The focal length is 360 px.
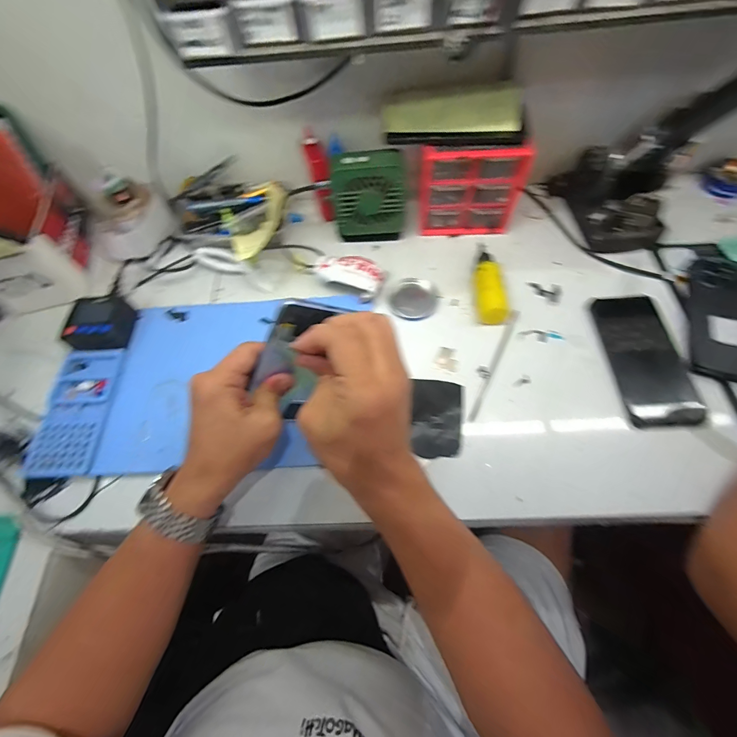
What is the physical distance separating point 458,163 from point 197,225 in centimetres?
37.8

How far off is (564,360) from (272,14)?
1.451ft

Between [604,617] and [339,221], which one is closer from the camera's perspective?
[339,221]

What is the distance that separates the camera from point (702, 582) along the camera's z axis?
313 millimetres

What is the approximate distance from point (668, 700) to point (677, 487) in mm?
842

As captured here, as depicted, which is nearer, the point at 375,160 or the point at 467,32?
the point at 467,32

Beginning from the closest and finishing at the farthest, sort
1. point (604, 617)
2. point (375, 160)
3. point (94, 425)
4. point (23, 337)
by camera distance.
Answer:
point (94, 425) → point (375, 160) → point (23, 337) → point (604, 617)

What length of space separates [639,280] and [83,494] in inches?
28.07

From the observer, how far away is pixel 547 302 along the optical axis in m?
0.461

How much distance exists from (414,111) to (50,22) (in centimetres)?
93.8

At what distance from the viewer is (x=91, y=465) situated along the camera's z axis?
0.386 meters

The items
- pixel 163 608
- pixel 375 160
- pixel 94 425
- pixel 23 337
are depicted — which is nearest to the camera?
pixel 163 608

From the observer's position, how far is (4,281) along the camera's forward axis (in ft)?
1.509

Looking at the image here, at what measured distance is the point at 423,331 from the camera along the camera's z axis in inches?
17.73

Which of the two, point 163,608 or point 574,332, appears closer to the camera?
point 163,608

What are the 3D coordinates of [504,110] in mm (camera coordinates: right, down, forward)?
(159, -302, 416)

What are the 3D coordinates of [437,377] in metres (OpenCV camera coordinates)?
(0.082, 0.011, 0.424)

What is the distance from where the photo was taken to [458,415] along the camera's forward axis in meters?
0.401

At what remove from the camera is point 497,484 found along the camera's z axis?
1.206 feet

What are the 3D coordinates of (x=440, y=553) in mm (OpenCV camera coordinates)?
(52, 132, 254)

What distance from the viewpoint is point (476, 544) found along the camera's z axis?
0.274 metres

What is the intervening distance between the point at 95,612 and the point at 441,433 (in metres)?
0.336

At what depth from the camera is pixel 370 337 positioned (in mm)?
245
